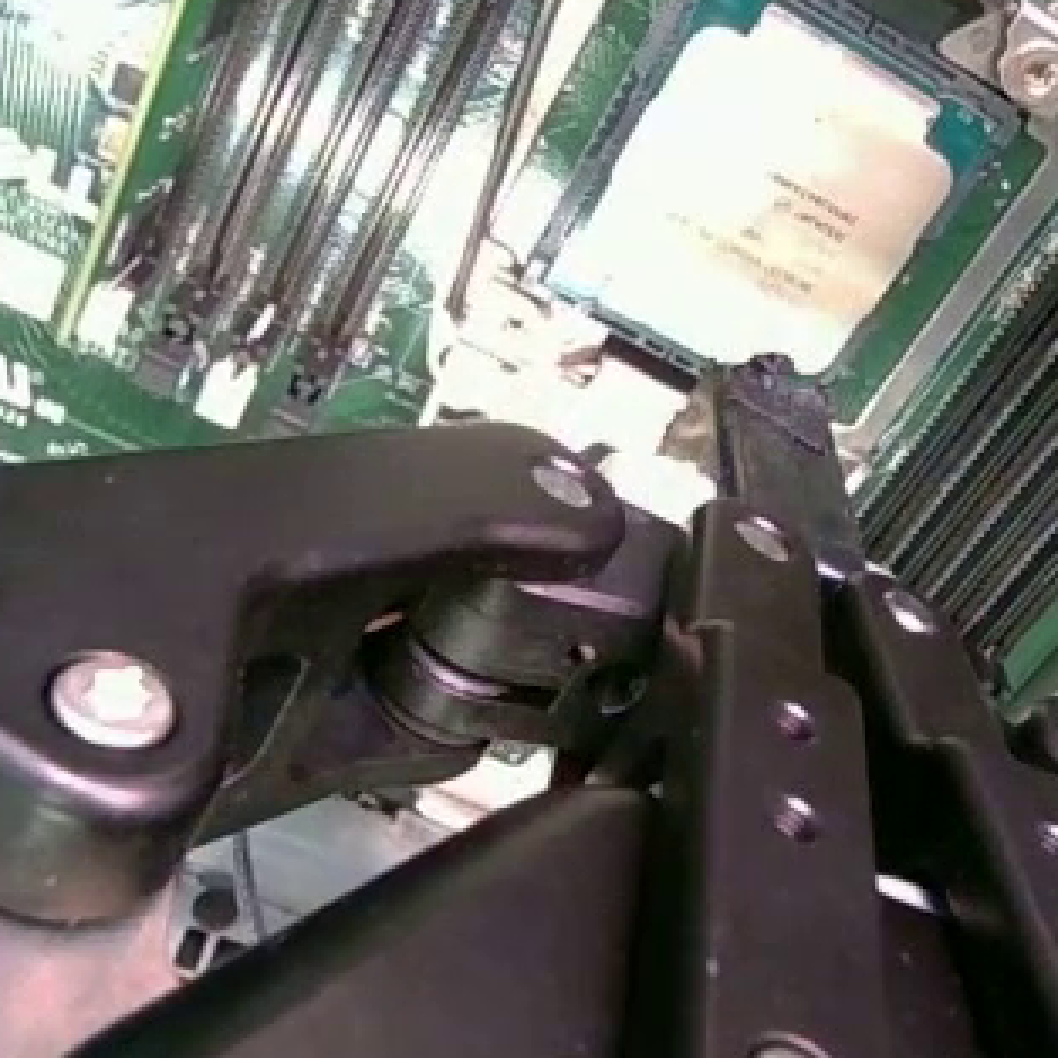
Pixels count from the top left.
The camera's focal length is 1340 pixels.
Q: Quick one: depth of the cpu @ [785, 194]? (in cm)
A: That's 19.0 cm.
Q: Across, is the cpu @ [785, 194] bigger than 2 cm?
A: Yes.
